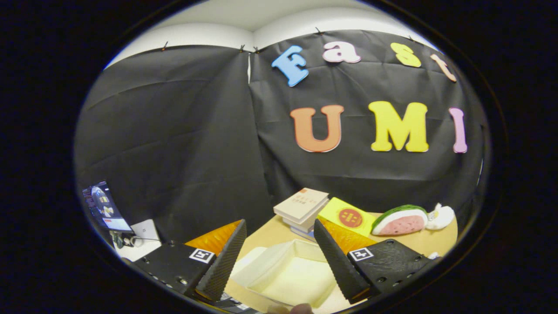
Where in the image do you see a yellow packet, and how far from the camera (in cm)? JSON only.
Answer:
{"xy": [348, 216], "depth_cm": 52.5}

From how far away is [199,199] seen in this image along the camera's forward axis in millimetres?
736

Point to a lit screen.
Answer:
[103,207]

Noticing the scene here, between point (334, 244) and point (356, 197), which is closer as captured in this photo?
point (334, 244)

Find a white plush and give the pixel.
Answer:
(440,216)

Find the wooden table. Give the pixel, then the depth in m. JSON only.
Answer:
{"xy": [270, 233], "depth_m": 0.612}

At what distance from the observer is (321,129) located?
2.579 feet

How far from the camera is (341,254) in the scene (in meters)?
0.072

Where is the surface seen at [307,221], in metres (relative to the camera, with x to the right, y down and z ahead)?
(0.109, 0.310, 0.553)

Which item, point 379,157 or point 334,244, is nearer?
point 334,244

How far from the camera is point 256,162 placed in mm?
1008

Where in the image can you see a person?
[290, 308]

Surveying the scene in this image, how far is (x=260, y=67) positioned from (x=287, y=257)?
1.303 m

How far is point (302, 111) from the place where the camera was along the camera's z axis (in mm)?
822

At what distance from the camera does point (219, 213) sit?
2.702ft

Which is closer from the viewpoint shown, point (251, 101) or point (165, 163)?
point (165, 163)

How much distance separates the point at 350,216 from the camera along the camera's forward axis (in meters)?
0.524

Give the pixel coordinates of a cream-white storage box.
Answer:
[287,272]

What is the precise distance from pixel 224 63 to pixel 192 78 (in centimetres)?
29.5

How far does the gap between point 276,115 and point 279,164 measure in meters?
0.397

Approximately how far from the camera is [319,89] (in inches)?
28.38

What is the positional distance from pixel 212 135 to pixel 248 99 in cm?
40.4

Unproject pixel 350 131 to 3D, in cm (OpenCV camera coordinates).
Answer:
(37.1, -17.6, 69.4)
